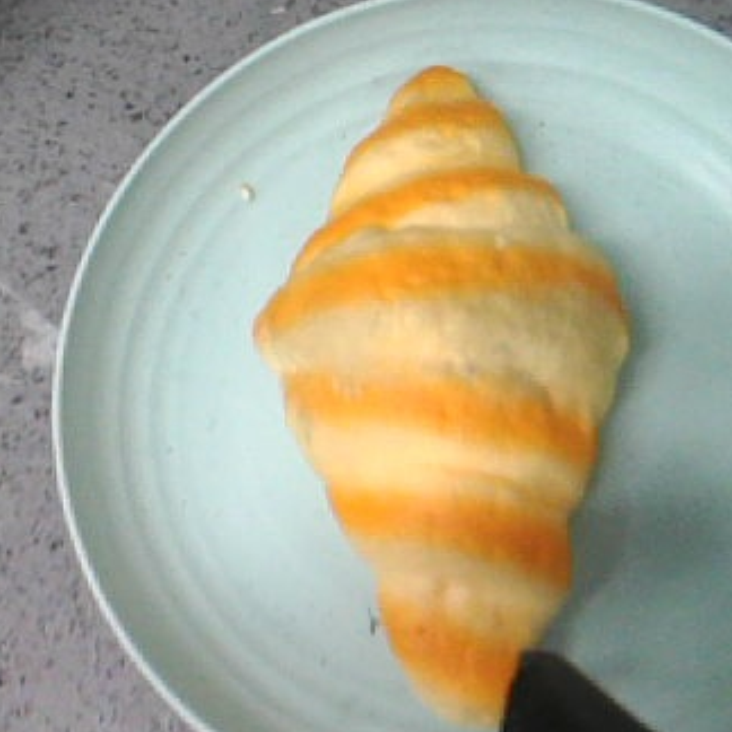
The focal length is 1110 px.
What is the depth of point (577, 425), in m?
0.243
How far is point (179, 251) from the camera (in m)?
0.294
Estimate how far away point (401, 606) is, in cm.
24.7
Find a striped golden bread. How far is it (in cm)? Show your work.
Location: (446, 328)
Endpoints: (313, 463), (627, 318)
Size in the image = sqrt((627 - 313)^2 + (463 - 318)^2) = 346 px
Real size: about 7.7 cm
Depth = focal length * real size / size in the image = 1110 * 7.7 / 346 = 24.7 cm
